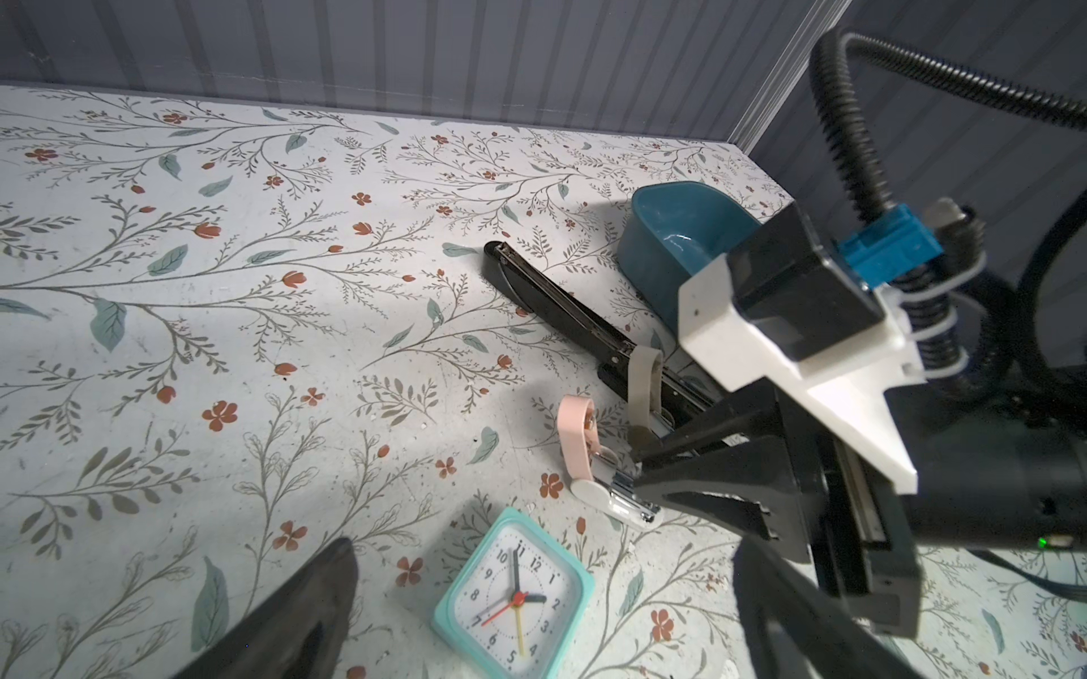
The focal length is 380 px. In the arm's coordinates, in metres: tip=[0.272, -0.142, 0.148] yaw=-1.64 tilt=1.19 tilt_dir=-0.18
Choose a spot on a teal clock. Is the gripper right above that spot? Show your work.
Teal clock: at (507, 614)
Going straight down, the gripper lands at: (476, 623)
Gap right in the picture ≈ 0.015 m
Gap up in the picture ≈ 0.003 m
Picture right, in the arm's axes = (cos(yaw), sin(yaw)) = (cos(-1.64), sin(-1.64)) = (-0.069, -0.998)
Picture up, in the arm's axes = (-sin(yaw), cos(yaw)) = (0.998, -0.069)
Move = gap right × picture right + gap up × picture up = 0.015 × (-0.069, -0.998) + 0.003 × (0.998, -0.069) = (0.002, -0.015) m
Target = tip + move = (0.272, -0.142) + (0.002, -0.015) = (0.274, -0.157) m
Length of the move = √(0.002² + (-0.015)²) = 0.015 m
Lined up (within 0.02 m)? 0.015 < 0.02, so yes
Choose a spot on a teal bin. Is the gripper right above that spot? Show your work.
Teal bin: at (685, 224)
Going straight down, the gripper lands at: (476, 623)
Gap right in the picture ≈ 0.211 m
Gap up in the picture ≈ 0.372 m
Picture right, in the arm's axes = (cos(yaw), sin(yaw)) = (cos(-1.64), sin(-1.64)) = (-0.069, -0.998)
Picture up, in the arm's axes = (-sin(yaw), cos(yaw)) = (0.998, -0.069)
Move = gap right × picture right + gap up × picture up = 0.211 × (-0.069, -0.998) + 0.372 × (0.998, -0.069) = (0.357, -0.236) m
Target = tip + move = (0.272, -0.142) + (0.357, -0.236) = (0.629, -0.378) m
Length of the move = √(0.357² + (-0.236)²) = 0.428 m
Lined up (within 0.02 m)? 0.428 ≥ 0.02, so no
